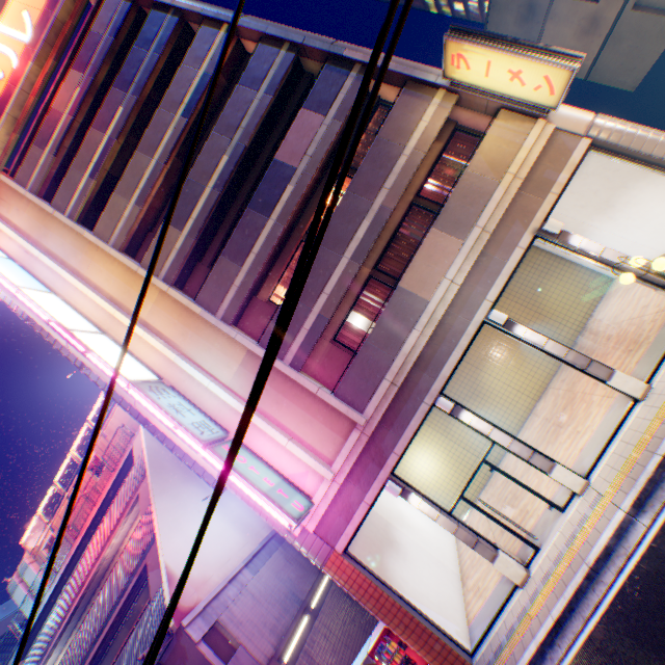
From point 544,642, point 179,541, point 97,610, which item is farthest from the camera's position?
point 97,610

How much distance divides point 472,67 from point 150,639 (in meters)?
20.3

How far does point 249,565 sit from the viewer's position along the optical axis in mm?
13906

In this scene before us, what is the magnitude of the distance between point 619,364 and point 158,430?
684 inches

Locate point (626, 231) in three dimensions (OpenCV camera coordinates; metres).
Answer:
(10.48, -3.62, 11.88)

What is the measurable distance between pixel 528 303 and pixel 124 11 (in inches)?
910

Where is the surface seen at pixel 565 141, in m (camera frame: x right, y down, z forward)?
(6.69, -5.47, 9.53)

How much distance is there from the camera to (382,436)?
10117 mm

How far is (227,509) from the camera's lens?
16234mm

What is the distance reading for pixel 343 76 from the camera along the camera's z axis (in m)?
11.6

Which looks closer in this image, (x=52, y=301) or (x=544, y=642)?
(x=544, y=642)

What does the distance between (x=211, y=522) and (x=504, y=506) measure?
12332mm

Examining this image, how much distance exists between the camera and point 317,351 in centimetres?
1216

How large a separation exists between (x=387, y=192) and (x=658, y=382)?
887 cm

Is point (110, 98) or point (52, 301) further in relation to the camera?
point (110, 98)

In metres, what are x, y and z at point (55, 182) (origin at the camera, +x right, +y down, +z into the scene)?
(-13.66, -7.41, 16.41)

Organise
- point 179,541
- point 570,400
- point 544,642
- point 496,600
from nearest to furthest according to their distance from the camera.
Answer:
point 544,642 < point 496,600 < point 570,400 < point 179,541

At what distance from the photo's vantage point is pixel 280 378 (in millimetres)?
11234

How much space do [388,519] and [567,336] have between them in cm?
1160

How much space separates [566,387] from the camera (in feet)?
43.5

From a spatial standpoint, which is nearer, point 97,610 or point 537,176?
point 537,176

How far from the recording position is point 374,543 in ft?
37.9

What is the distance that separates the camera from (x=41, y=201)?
15148mm
